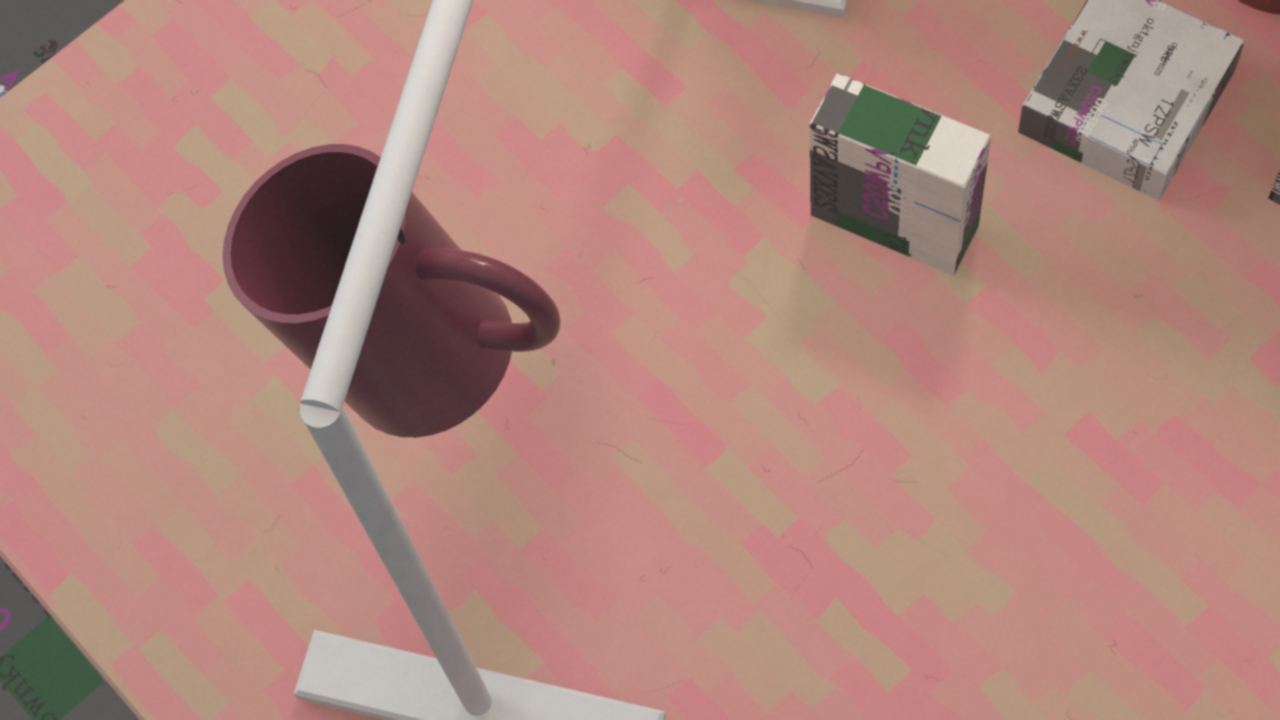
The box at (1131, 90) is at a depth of 1095 mm.
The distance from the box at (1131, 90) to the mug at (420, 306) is 455 mm.
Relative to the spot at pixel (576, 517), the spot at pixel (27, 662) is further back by 946 mm.
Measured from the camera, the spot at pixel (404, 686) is 1026 mm away.
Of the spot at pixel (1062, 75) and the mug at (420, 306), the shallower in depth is the mug at (420, 306).
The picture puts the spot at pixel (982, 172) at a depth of 1042 mm.
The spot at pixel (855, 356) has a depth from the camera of 1083 mm.
